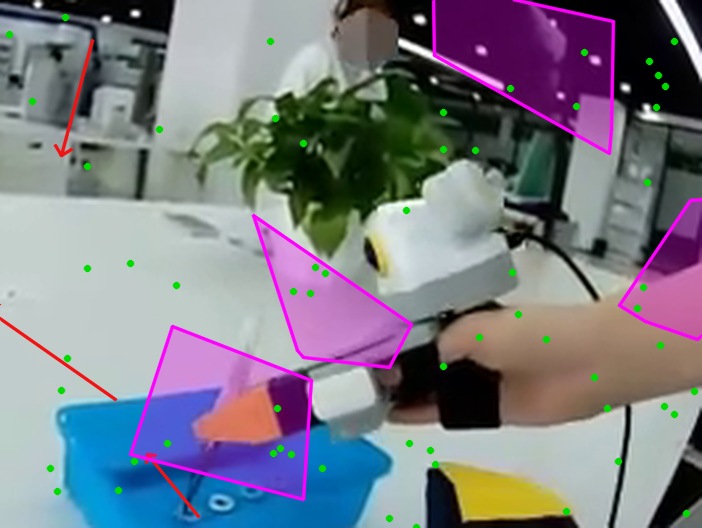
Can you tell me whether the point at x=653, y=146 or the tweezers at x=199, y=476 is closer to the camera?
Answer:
the tweezers at x=199, y=476
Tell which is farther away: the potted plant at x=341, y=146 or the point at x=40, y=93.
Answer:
the point at x=40, y=93
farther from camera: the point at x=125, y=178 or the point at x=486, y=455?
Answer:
the point at x=125, y=178
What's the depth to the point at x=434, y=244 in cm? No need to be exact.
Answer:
29 cm
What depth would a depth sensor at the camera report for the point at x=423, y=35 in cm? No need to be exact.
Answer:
498 cm
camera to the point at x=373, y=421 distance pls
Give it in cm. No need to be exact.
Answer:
28 cm
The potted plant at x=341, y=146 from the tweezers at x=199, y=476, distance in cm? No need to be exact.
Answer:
50 cm
